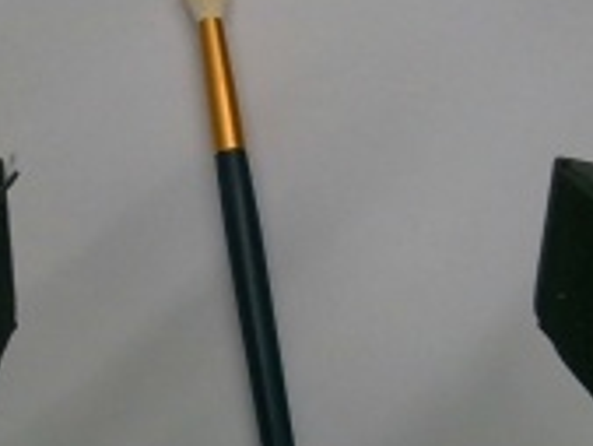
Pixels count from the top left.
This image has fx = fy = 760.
Relative to the camera, the spot at pixel (387, 205) sits at a depth of 7.1 inches.
The spot at pixel (485, 40) sits 7.8 inches from the camera.
The Euclidean distance from the thin brush at pixel (247, 268) to the spot at pixel (264, 177) measures 0.9 inches.
Measured point to point, the spot at pixel (387, 205) and the spot at pixel (317, 117) are 1.1 inches apart.
From where the picture was taken, the spot at pixel (510, 349) is about 6.9 inches away.
Seen from the camera, the thin brush at pixel (247, 268) lies at a depth of 6.7 inches.
The real-world distance between the spot at pixel (64, 50) and the spot at pixel (33, 36) is approximately 0.4 inches.
The vector from the spot at pixel (485, 40) to the spot at pixel (510, 349) has a length of 3.0 inches.
